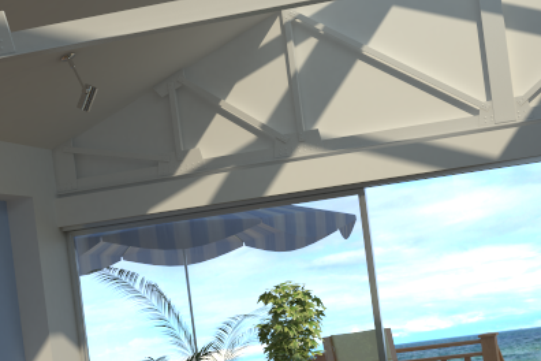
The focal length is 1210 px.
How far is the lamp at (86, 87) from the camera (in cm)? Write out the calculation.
Edges: (68, 53), (90, 110)
Physical size ≈ 36.5 cm
Size in the image = √((90 − 68)² + (110 − 53)²) = 61 px
Distance from the camera = focal length × physical size / size in the image = 1210 × 36.5 / 61 = 724.0 cm
